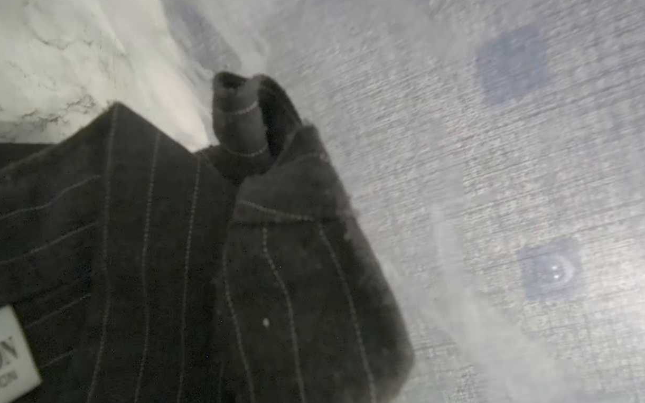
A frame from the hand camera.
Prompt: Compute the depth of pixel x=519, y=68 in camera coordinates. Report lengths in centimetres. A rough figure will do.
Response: about 44 centimetres

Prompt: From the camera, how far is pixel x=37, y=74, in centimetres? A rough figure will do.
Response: about 17 centimetres

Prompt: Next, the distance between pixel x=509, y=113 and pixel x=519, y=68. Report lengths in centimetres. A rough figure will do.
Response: about 5 centimetres

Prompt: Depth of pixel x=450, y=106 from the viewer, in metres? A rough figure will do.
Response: about 0.45 metres

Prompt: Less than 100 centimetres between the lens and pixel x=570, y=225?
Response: yes

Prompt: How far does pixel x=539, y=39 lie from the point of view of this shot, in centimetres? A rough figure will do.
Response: about 43 centimetres

